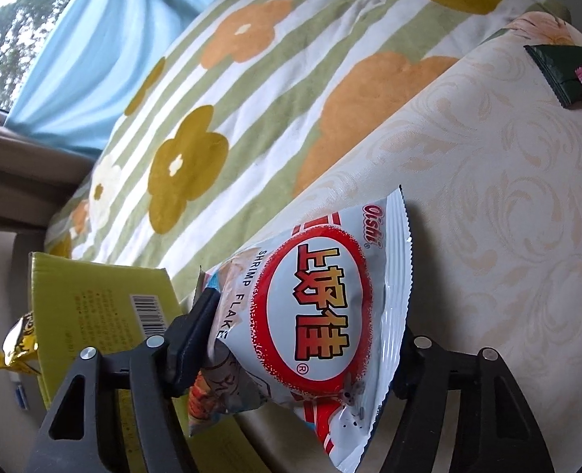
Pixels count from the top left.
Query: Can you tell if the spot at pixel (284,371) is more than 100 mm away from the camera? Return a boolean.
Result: false
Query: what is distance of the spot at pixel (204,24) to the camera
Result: Close to 57.7 cm.
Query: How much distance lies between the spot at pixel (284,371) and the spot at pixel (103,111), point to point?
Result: approx 133.7 cm
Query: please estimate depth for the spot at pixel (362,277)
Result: It's 8.0 cm away.
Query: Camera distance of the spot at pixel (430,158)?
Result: It's about 11.2 cm away.
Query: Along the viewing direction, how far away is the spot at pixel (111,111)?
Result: Somewhere near 85.5 cm.
